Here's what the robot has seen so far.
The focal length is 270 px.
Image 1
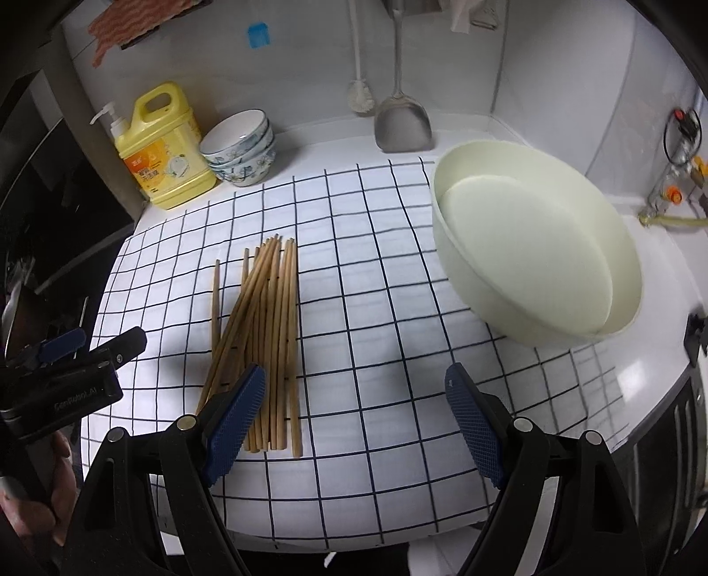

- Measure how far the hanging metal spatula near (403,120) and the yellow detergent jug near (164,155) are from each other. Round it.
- Approx. 39cm.
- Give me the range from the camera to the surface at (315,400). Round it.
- Approx. 24cm.
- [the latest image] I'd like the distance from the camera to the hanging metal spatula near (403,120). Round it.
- Approx. 35cm.
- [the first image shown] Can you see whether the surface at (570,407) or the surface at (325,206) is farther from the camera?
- The surface at (325,206).
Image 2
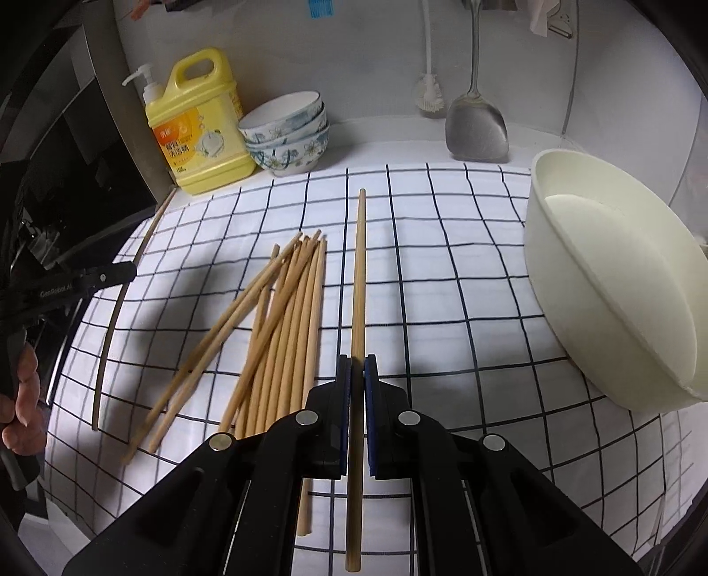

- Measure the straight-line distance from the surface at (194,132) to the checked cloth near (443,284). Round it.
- Approx. 38cm.
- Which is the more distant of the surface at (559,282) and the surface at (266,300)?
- The surface at (266,300).
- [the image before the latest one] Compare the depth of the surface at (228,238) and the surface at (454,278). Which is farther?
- The surface at (228,238).
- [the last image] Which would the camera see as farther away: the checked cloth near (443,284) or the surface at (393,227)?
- The surface at (393,227).
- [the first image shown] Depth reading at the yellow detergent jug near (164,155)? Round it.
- Approx. 31cm.
